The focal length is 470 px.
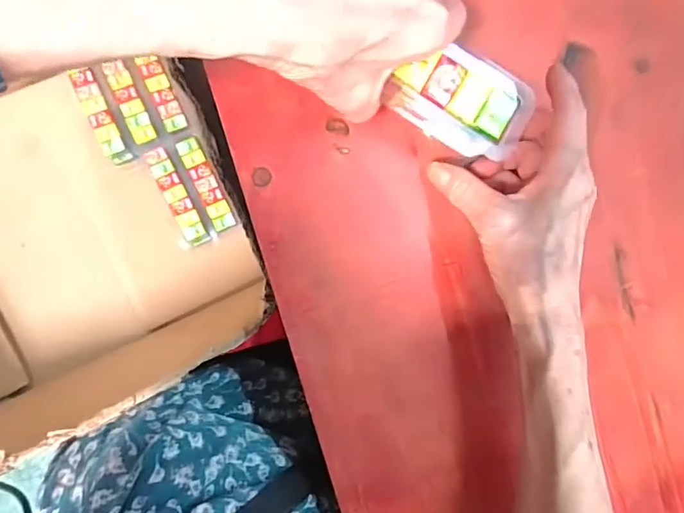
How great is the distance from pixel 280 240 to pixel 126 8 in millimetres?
150

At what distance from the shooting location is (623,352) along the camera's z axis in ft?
1.069

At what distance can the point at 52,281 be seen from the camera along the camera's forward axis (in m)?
0.618

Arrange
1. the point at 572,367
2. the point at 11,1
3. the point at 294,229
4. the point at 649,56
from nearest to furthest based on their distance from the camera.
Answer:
the point at 11,1
the point at 572,367
the point at 294,229
the point at 649,56

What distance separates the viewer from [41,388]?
608 mm

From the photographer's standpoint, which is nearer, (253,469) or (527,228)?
(527,228)

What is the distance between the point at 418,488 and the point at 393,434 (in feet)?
0.140

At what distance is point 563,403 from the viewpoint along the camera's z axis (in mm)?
243

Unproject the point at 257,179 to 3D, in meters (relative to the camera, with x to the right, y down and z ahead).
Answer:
(-0.051, -0.046, 0.282)

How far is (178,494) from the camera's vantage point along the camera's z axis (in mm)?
295

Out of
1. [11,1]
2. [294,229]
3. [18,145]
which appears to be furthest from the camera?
[18,145]

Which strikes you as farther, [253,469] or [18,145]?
[18,145]

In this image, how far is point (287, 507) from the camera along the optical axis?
1.020 feet

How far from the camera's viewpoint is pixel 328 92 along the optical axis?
0.221m

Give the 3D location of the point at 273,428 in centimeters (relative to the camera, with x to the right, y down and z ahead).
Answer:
(-5.6, 14.0, 38.0)

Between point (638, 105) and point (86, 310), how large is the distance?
0.649 meters

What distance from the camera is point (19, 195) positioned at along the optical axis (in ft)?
1.959

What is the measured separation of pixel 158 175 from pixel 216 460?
0.385 meters

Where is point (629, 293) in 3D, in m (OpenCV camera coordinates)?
(0.201, 0.026, 0.327)

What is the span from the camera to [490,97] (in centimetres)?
25.7

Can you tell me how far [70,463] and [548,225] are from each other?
347 millimetres

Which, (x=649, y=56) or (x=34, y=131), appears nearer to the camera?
(x=649, y=56)

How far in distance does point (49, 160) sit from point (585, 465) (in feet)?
2.149
